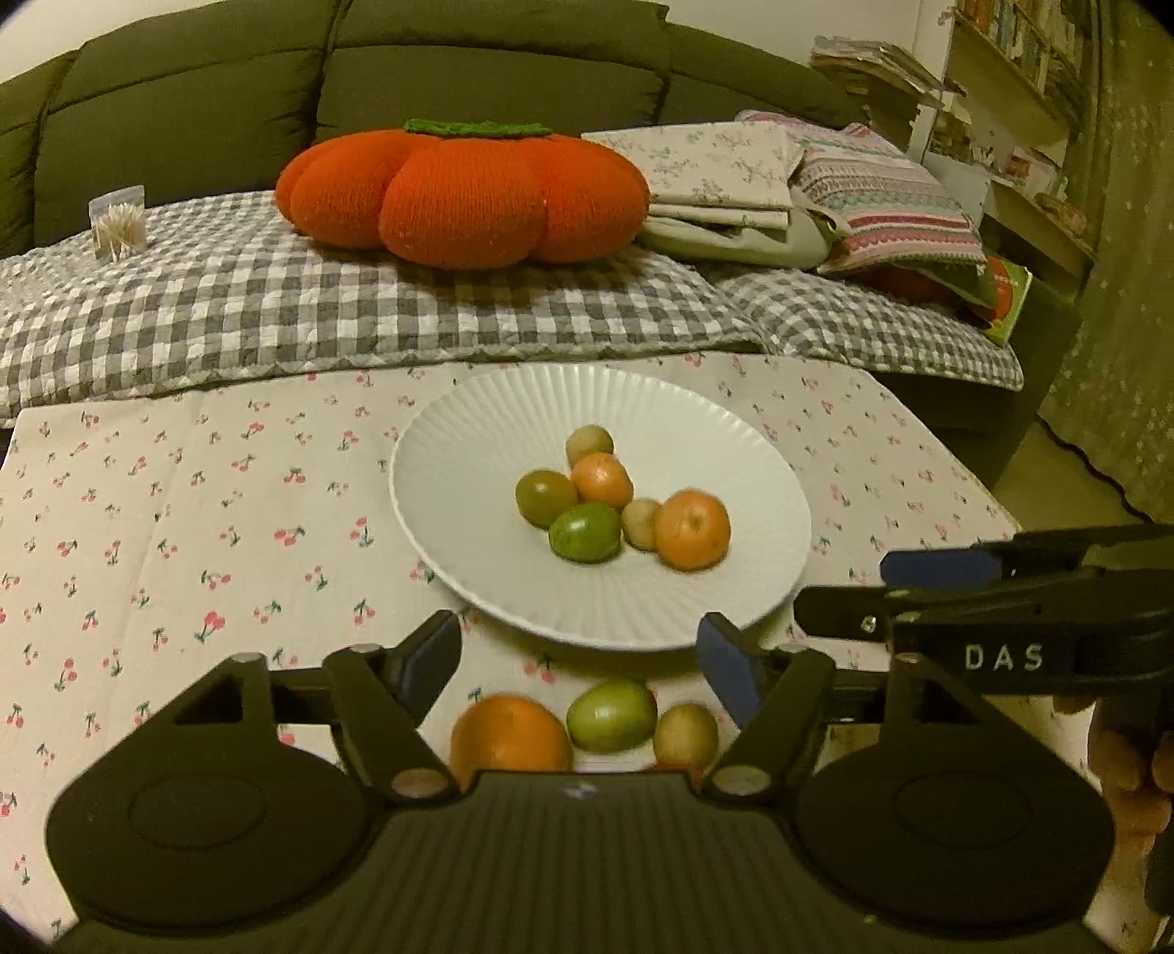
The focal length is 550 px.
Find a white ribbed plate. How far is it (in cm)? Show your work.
Location: (456, 441)
Endpoints: (390, 468), (810, 549)
Apparent size = sqrt((810 - 390)^2 + (549 - 468)^2) = 428 px
Physical size: about 20.2 cm
Depth = focal length * physical size / apparent size = 550 * 20.2 / 428 = 26.0 cm
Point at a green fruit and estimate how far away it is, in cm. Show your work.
Location: (585, 533)
Endpoints: (547, 533), (621, 533)
Apparent size = 621 - 547 = 74 px
Physical size: about 3.5 cm
Depth = focal length * physical size / apparent size = 550 * 3.5 / 74 = 26.0 cm
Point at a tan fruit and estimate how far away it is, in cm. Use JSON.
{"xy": [687, 734], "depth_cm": 18.7}
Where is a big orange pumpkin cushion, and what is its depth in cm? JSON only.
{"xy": [463, 191], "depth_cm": 35.4}
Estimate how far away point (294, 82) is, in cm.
59.9
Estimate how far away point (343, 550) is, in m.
0.253
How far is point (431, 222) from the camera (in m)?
0.354
